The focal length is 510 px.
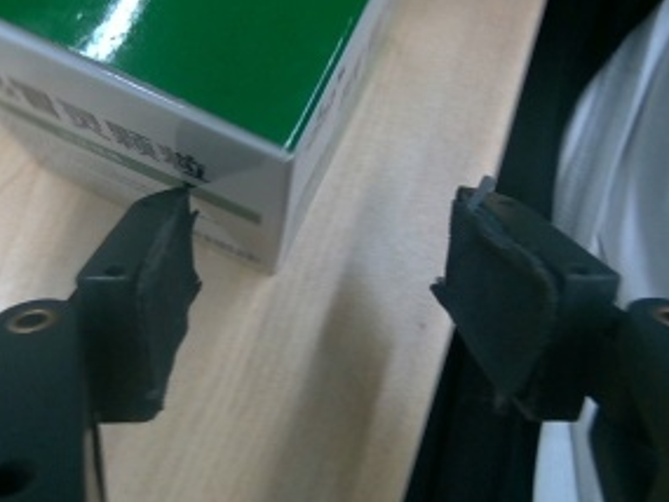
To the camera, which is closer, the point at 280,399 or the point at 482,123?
the point at 280,399

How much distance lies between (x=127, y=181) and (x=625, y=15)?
273 mm

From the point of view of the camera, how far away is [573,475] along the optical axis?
18.9 cm

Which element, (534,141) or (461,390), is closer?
(461,390)

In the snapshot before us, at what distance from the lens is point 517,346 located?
8.5 centimetres

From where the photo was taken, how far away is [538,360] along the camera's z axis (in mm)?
80

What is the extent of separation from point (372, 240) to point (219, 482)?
0.245 ft

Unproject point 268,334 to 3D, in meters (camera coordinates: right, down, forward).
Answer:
(-0.018, 0.022, 0.135)

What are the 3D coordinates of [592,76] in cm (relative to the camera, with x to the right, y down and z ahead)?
(12.3, -8.4, 25.5)

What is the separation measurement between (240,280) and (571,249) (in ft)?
0.272

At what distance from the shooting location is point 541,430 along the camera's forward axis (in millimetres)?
190

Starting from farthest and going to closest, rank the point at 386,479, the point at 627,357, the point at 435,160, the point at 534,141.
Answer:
the point at 534,141
the point at 435,160
the point at 386,479
the point at 627,357

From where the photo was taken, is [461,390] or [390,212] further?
[461,390]

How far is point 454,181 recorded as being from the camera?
0.153 m

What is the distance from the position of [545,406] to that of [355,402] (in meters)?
0.059

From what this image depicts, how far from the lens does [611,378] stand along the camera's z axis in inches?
3.09

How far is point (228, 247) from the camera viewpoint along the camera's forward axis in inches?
5.18

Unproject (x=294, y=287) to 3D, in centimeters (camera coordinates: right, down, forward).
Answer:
(-1.1, 1.0, 13.9)

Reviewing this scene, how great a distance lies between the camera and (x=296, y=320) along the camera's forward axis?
5.38 inches

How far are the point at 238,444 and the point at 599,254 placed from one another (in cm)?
15.0

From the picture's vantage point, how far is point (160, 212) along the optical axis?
0.278ft

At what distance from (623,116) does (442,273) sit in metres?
0.134

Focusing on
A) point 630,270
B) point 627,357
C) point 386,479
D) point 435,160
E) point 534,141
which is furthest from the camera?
point 534,141
